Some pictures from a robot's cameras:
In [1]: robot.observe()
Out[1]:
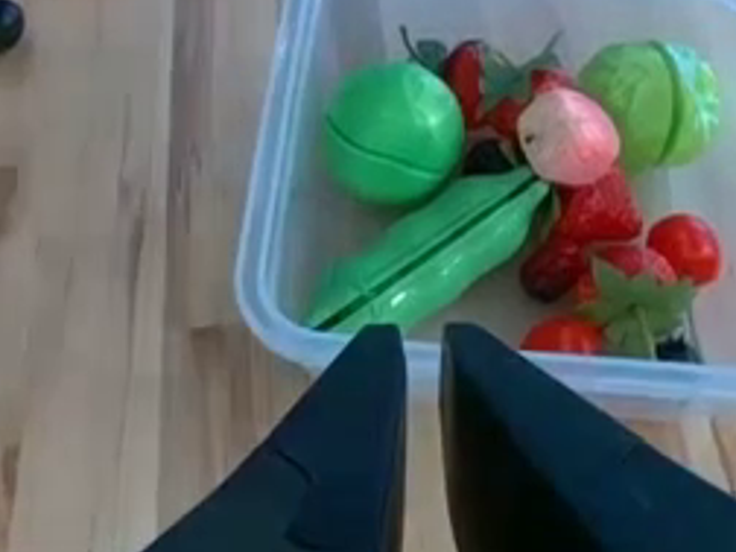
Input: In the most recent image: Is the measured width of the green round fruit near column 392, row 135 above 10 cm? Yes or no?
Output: No
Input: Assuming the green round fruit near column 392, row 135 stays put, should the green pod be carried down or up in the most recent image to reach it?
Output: Up
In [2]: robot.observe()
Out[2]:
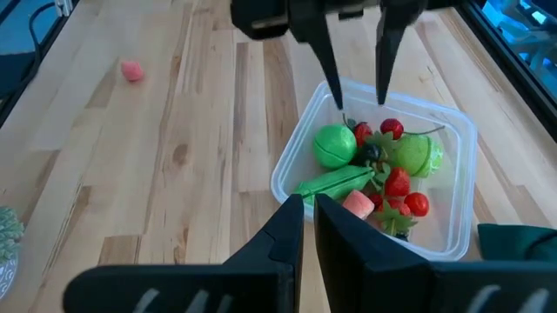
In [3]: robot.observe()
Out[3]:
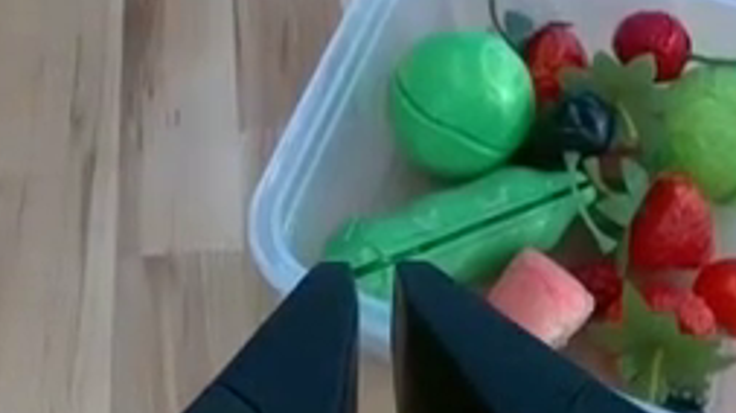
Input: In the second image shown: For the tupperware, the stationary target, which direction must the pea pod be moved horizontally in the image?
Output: Right
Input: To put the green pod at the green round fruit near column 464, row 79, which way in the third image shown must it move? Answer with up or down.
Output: Up
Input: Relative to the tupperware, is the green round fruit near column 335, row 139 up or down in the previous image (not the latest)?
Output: Up
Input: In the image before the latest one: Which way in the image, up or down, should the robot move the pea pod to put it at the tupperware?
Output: Down
